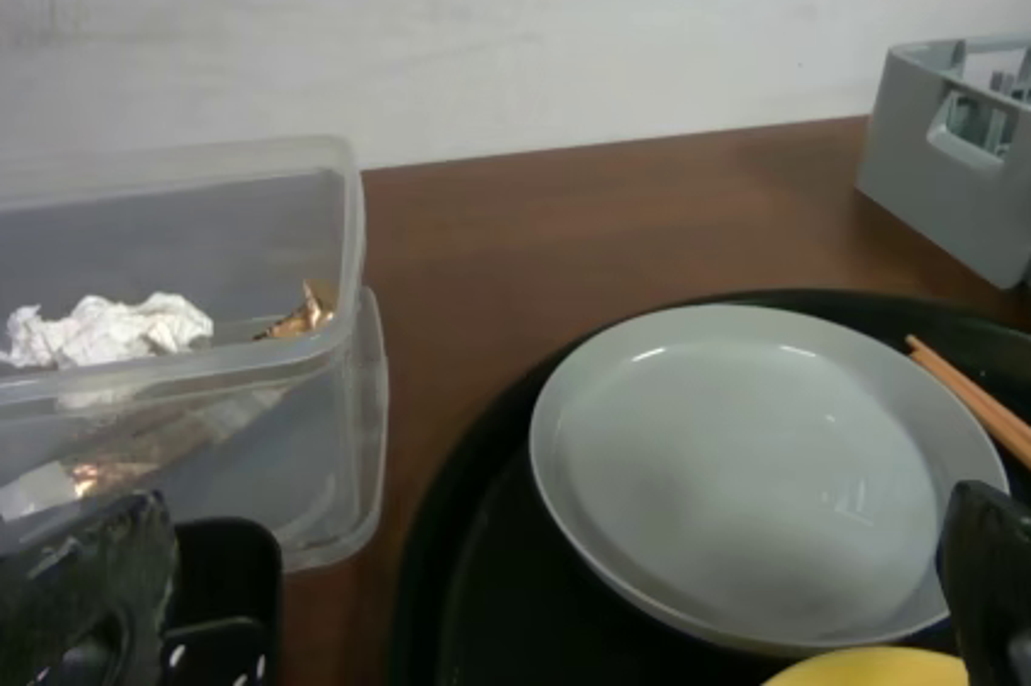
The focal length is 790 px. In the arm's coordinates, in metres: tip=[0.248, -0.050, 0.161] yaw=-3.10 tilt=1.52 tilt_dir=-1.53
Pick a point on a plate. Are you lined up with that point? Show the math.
Plate: pixel (745, 469)
Spot straight below the gripper: below the picture
Gap right in the picture ≈ 0.076 m
Gap up in the picture ≈ 0.180 m
Picture right, in the arm's axes = (cos(yaw), sin(yaw)) = (cos(-3.10), sin(-3.10)) = (-0.999, -0.042)
Picture up, in the arm's axes = (-sin(yaw), cos(yaw)) = (0.042, -0.999)
Move = gap right × picture right + gap up × picture up = 0.076 × (-0.999, -0.042) + 0.180 × (0.042, -0.999) = (-0.068, -0.183) m
New position = tip + move = (0.248, -0.050) + (-0.068, -0.183) = (0.180, -0.233) m
Distance to move = √((-0.068)² + (-0.183)²) = 0.195 m
Lined up (within 0.02 m)? 0.195 ≥ 0.02, so no
